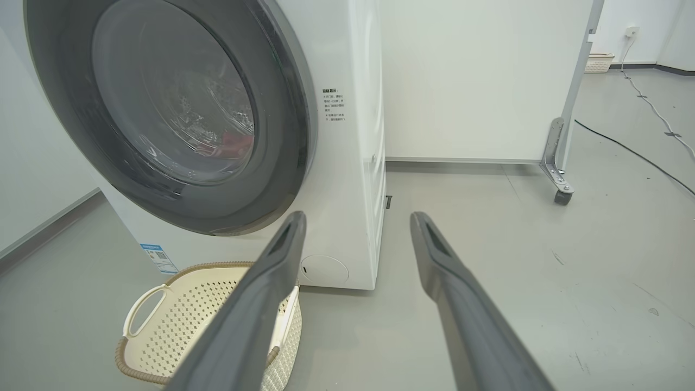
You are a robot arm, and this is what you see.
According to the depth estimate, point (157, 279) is 710 mm from the camera.
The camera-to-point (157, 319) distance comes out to 483 mm.
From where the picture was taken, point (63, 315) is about 632 mm away.
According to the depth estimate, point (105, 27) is 372 mm from the camera.
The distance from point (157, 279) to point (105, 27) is 605 mm.
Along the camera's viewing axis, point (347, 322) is 562 mm out.
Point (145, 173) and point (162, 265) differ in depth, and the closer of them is point (145, 173).
